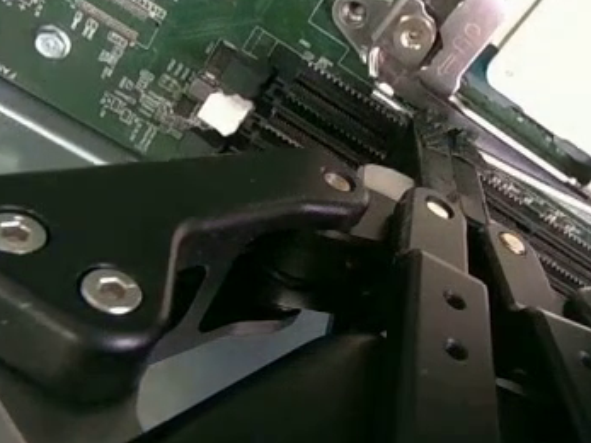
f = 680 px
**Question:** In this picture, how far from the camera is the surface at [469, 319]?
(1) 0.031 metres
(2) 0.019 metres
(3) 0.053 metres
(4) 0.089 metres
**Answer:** (4) 0.089 metres

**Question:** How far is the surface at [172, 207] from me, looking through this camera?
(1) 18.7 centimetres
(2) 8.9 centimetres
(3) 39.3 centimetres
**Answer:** (2) 8.9 centimetres

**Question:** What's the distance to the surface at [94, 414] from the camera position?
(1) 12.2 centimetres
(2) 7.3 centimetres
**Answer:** (2) 7.3 centimetres

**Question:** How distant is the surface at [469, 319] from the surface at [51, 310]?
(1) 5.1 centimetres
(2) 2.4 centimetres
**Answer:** (1) 5.1 centimetres

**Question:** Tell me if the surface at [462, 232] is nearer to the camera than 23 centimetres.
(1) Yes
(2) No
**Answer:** (1) Yes

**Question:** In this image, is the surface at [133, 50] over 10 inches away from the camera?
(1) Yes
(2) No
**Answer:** (2) No

